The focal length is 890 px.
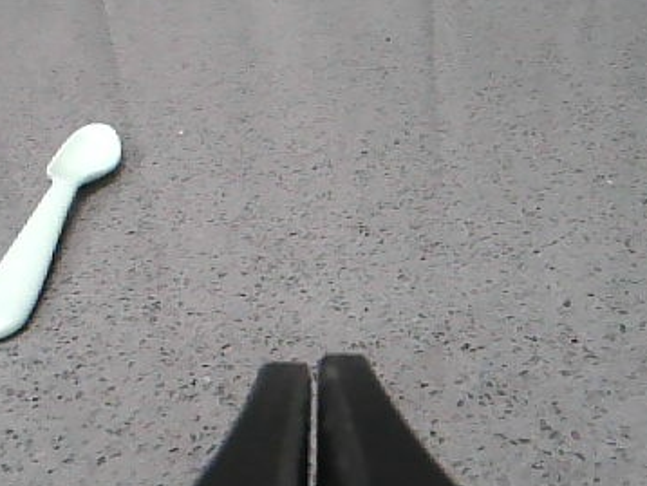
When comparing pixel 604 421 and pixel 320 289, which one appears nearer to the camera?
pixel 604 421

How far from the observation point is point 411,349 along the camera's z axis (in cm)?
29.0

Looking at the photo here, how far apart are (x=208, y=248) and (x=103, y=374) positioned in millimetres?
79

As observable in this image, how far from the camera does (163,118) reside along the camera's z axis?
0.48 metres

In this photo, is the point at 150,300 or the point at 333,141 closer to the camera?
the point at 150,300

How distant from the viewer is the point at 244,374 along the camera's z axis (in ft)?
0.93

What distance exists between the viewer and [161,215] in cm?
38.1

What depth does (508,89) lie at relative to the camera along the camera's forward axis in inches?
18.52

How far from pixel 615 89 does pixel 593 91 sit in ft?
0.04

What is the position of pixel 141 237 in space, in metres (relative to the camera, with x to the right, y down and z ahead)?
(-0.075, -0.002, 0.366)

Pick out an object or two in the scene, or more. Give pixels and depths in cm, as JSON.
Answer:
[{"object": "mint-green spoon", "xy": [42, 233], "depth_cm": 35.7}]

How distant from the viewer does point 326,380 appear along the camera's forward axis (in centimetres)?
11.1

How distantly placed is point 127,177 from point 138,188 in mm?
16

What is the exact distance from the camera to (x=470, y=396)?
0.881 feet

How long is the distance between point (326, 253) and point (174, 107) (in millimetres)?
185

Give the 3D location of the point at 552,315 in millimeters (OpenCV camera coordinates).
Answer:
(75, 24, 299)

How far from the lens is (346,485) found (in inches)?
3.59

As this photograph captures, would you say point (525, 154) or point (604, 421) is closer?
point (604, 421)
